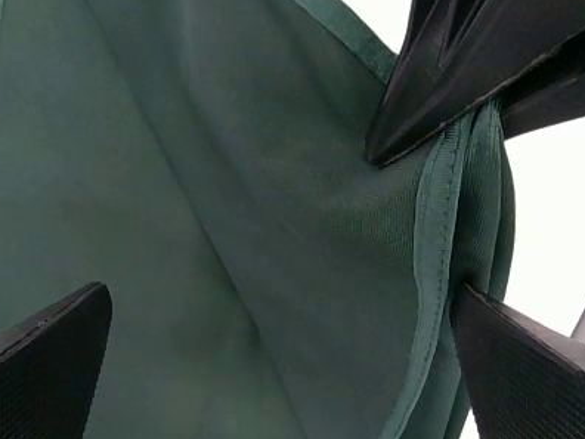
<question>Estimate the camera's range to the spot at pixel (84, 172).</question>
<answer>23.4 cm.</answer>
<question>Guess how far the spot at pixel (31, 411) is from the lens.</question>
<answer>10.7 cm.</answer>
<question>Compute the norm of the vector from the spot at pixel (253, 419) to the spot at pixel (49, 110).</question>
<answer>15.4 cm.</answer>
<question>So how far away from us is the spot at pixel (253, 419) in this picture?</question>
<answer>24.9 cm.</answer>
<question>hey which is further back, the spot at pixel (48, 263) or the spot at pixel (503, 133)</question>
<answer>The spot at pixel (48, 263).</answer>
<question>Along the viewing direction, how far away is the spot at pixel (49, 110)?</question>
<answer>23.1 cm.</answer>
<question>The spot at pixel (16, 364) — depth?</question>
<answer>10.2 cm.</answer>
